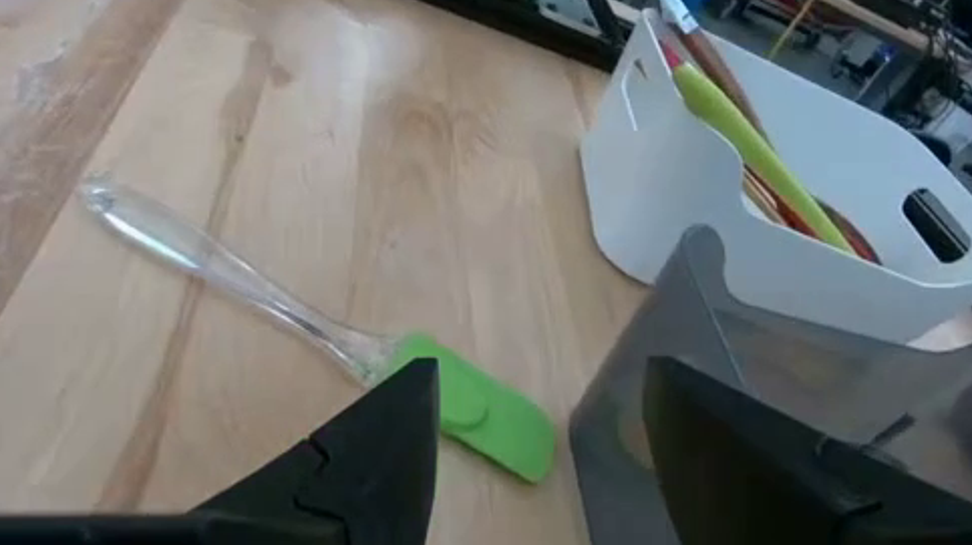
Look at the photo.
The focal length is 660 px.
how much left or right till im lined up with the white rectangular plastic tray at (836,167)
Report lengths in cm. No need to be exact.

20 cm to the right

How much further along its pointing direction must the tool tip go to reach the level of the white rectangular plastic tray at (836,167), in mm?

278 mm

